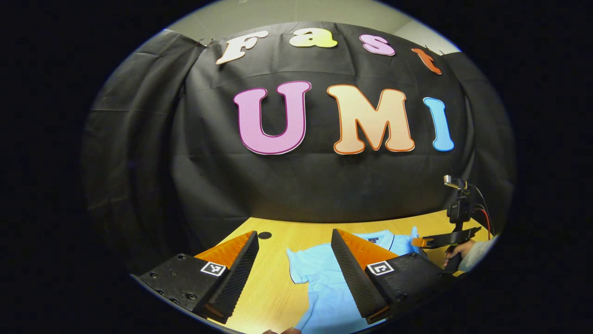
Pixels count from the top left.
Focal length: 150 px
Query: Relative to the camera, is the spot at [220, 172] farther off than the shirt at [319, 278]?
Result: yes
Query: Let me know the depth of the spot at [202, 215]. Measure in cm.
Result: 58.8
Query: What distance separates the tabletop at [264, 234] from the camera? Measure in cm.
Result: 48.1
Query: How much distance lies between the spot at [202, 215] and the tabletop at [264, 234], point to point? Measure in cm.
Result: 35.9
